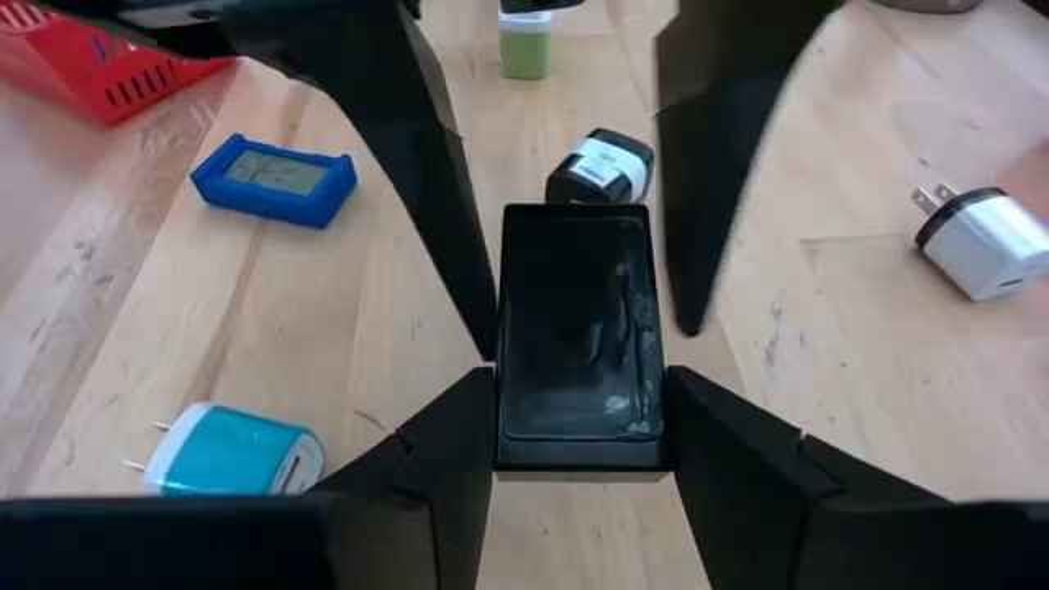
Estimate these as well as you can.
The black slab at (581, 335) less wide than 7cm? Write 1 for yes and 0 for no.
1
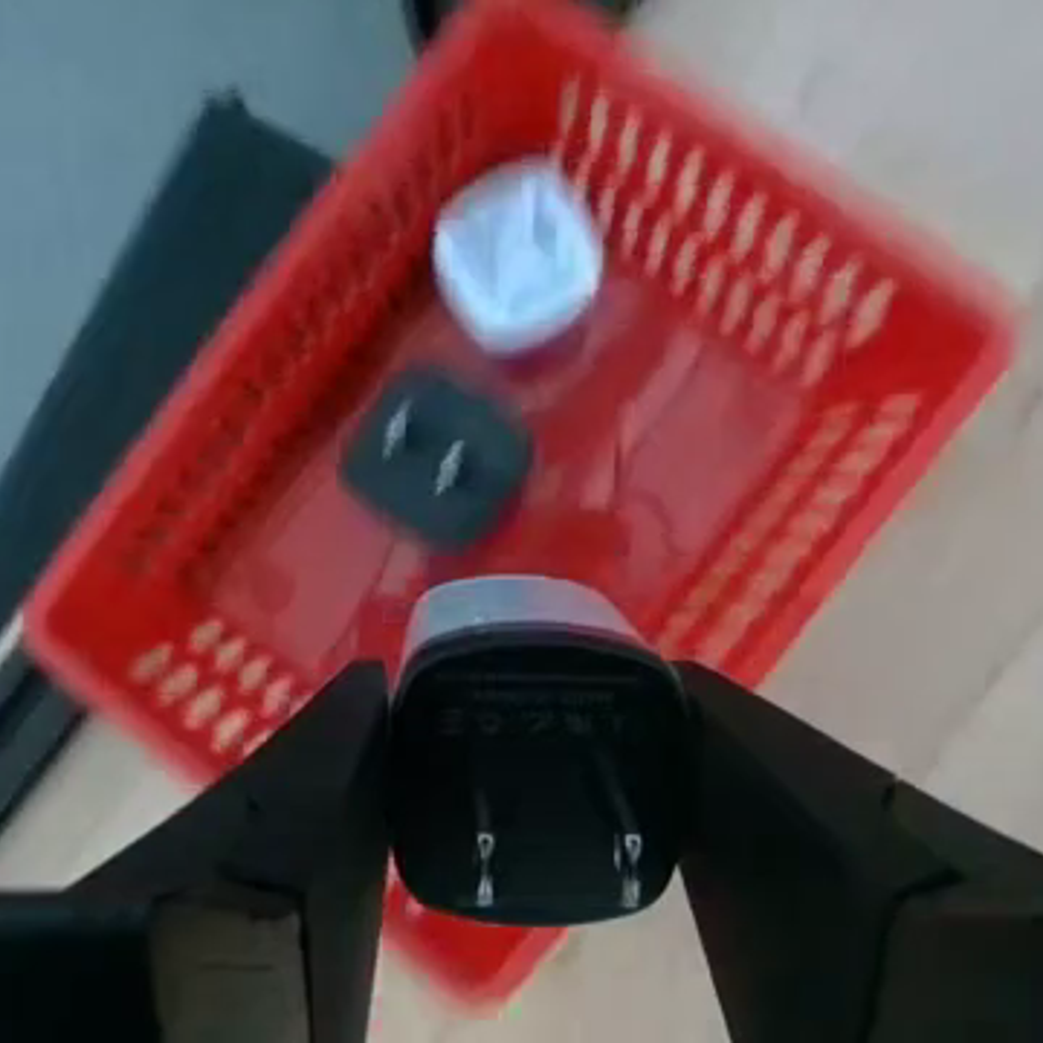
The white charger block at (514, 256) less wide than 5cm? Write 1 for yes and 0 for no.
1
